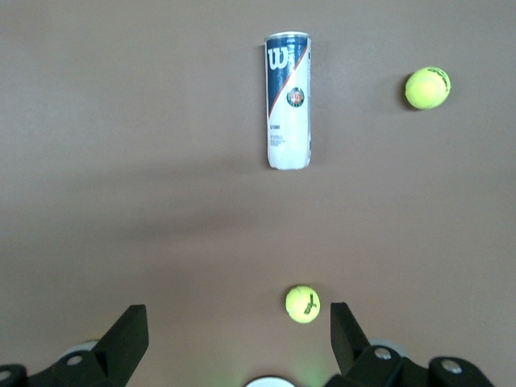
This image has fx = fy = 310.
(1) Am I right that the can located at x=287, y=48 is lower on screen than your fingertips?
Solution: No.
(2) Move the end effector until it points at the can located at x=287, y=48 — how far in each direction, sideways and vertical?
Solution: Roughly 5.6 cm right and 24.3 cm up.
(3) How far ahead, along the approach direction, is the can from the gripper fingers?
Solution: That'd be 33.4 cm.
